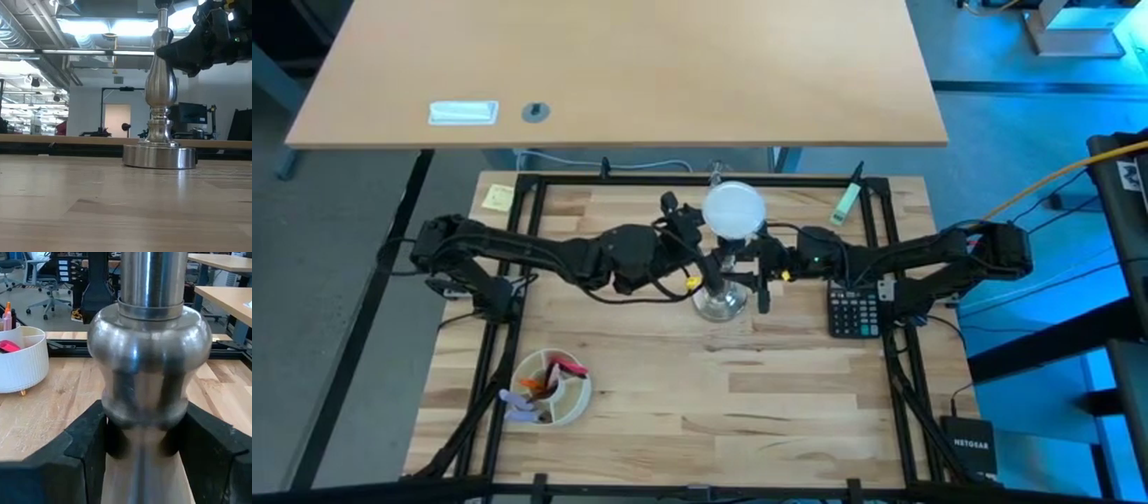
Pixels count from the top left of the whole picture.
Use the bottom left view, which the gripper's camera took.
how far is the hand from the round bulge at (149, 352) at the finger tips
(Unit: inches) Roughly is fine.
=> 2
